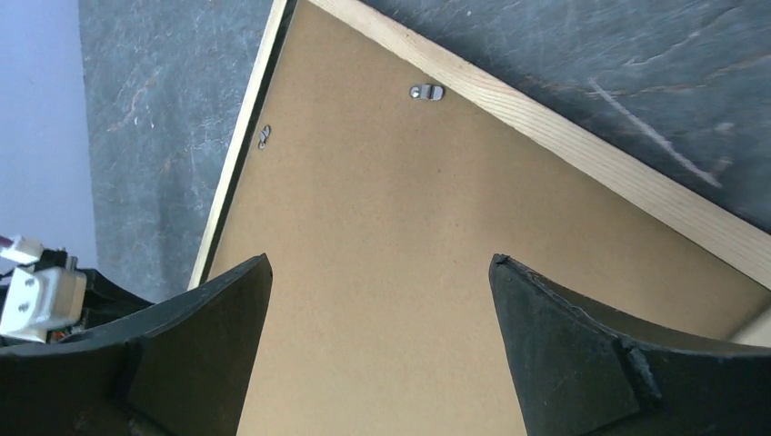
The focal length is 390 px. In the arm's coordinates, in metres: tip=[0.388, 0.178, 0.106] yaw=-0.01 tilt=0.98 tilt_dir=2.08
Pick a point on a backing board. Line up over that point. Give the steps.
Backing board: at (382, 209)
Going straight down, the gripper lands at: (478, 238)
Gap right in the image ≈ -0.068 m
Gap up in the image ≈ 0.014 m
Image right, in the arm's axes = (cos(yaw), sin(yaw)) = (cos(-0.01), sin(-0.01)) = (1.000, -0.010)
Image up, in the arm's axes = (-sin(yaw), cos(yaw)) = (0.010, 1.000)
Move = gap right · image right + gap up · image up = -0.068 · (1.000, -0.010) + 0.014 · (0.010, 1.000) = (-0.068, 0.015) m
New position = tip + move = (0.388, 0.178) + (-0.068, 0.015) = (0.320, 0.193) m
Distance to move = √((-0.068)² + 0.015²) = 0.070 m
Lined up already (within 0.02 m)? 0.070 ≥ 0.02, so no
